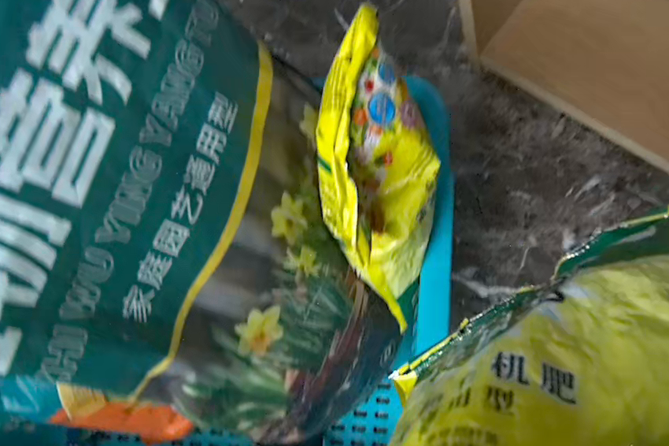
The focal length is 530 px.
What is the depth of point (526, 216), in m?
0.392
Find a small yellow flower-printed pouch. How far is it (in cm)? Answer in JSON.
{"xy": [380, 165], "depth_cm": 25.1}
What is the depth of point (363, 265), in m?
0.271
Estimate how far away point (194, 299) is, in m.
0.220
